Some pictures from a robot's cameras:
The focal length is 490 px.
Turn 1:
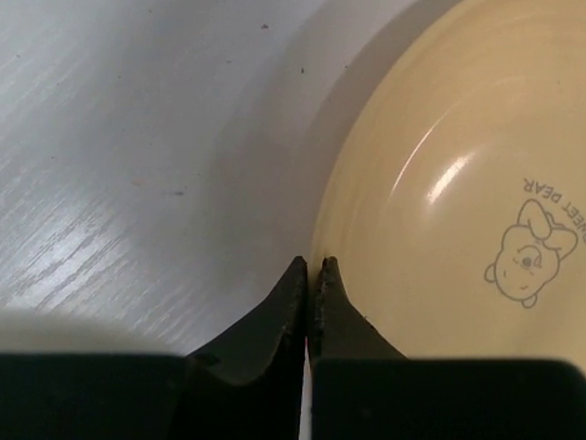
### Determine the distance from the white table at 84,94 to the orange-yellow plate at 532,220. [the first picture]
Approx. 15.3 cm

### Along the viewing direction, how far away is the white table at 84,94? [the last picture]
Approx. 14.3 cm

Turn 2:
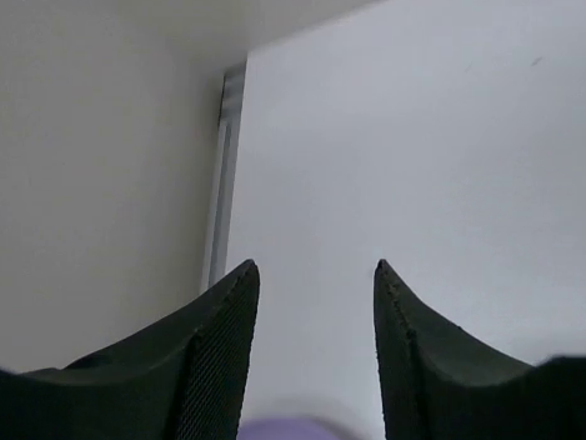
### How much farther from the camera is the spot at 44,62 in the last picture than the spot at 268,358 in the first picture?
35.4 cm

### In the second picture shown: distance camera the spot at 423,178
Approx. 38.7 cm

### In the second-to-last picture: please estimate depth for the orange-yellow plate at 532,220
Approx. 17.2 cm

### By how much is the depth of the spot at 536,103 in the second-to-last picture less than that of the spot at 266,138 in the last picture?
34.2 cm

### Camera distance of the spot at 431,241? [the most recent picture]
Approx. 36.4 cm

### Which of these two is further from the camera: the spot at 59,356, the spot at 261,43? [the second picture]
The spot at 261,43

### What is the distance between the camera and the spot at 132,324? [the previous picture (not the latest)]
Approx. 16.2 cm

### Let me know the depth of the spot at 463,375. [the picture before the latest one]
Approx. 3.3 cm

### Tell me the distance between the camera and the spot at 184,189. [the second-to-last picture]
Approx. 15.5 cm

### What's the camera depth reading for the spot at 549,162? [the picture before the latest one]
Approx. 16.8 cm

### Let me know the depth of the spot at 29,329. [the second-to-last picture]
Approx. 15.6 cm

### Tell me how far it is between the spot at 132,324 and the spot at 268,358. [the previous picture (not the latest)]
Approx. 9.8 cm

